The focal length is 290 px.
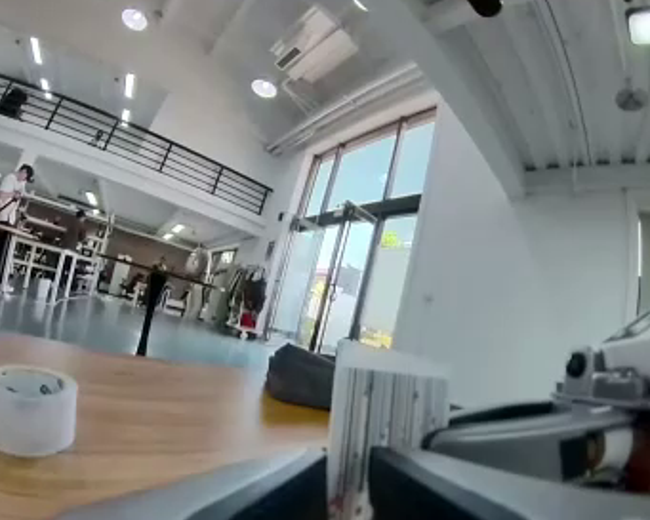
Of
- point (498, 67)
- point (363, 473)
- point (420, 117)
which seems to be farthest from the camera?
point (420, 117)

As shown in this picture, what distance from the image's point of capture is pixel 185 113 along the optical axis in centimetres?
501.5

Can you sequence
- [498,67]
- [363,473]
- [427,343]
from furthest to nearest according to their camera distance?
[427,343]
[498,67]
[363,473]

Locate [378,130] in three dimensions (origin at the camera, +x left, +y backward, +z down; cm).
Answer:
(-88.4, -477.2, -223.3)

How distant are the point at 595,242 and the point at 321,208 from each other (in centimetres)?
416.9

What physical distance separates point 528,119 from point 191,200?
17.227ft

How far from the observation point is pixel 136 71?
4286 mm

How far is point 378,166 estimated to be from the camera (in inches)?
181.97

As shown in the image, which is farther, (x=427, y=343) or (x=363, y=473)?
(x=427, y=343)

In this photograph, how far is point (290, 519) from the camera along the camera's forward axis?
73mm

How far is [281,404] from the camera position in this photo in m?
0.570

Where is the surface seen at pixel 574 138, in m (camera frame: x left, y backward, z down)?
(-2.003, -1.856, -1.083)

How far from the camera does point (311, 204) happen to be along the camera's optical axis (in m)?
5.601

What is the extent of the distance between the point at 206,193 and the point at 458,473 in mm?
5967

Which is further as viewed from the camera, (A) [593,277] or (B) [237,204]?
(B) [237,204]

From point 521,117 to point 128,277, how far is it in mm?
6837

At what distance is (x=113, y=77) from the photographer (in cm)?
427.3

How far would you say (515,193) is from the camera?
2.496 m

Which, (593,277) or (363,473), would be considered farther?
(593,277)

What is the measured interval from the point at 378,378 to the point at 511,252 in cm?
288.0

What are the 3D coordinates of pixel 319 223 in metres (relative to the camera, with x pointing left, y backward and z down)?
(0.100, -5.031, -0.633)

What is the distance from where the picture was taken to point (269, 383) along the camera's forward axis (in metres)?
0.653

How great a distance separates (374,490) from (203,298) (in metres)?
5.892
